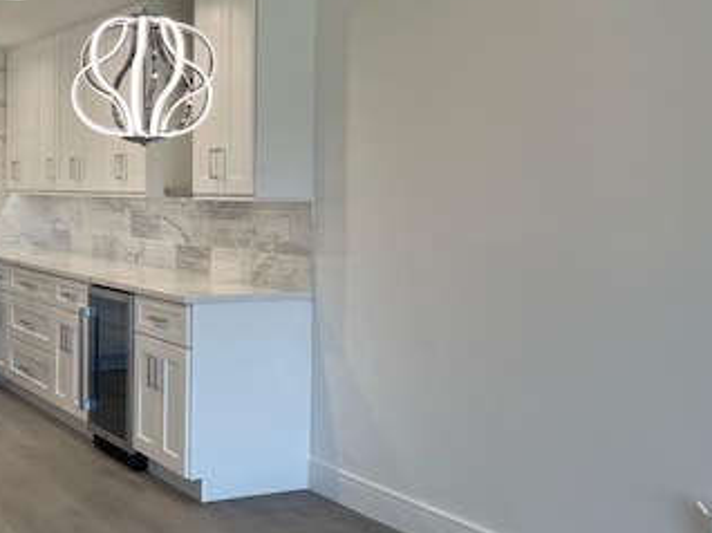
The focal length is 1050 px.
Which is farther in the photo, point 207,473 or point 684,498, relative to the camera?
point 207,473

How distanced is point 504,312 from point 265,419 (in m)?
1.40

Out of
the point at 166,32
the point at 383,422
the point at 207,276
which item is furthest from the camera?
the point at 207,276

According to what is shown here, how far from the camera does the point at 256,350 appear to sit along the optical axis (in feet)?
15.3

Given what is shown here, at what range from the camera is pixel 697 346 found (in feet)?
10.4

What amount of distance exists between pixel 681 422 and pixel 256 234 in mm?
2578

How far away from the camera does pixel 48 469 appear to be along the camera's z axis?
4977mm

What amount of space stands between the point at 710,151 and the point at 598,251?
1.67 ft

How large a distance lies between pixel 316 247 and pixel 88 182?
2.11 m

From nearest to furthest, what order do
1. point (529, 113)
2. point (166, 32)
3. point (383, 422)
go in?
point (166, 32) < point (529, 113) < point (383, 422)

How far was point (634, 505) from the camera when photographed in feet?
11.1

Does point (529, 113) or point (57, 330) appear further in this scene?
point (57, 330)

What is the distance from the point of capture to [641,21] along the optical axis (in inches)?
129

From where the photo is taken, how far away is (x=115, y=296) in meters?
5.07

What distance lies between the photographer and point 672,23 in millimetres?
3197

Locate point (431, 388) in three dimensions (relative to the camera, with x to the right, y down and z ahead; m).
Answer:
(0.28, 0.47, 4.17)

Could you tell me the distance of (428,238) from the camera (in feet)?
13.6

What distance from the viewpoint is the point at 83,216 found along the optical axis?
7288 millimetres

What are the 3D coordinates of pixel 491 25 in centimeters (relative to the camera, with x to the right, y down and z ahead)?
(49, -87, 382)

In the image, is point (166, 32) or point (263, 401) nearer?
point (166, 32)

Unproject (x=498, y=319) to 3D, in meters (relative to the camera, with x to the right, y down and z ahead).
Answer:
(0.50, 0.18, 3.84)

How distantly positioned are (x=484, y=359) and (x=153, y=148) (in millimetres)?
2539

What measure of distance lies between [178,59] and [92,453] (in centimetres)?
288
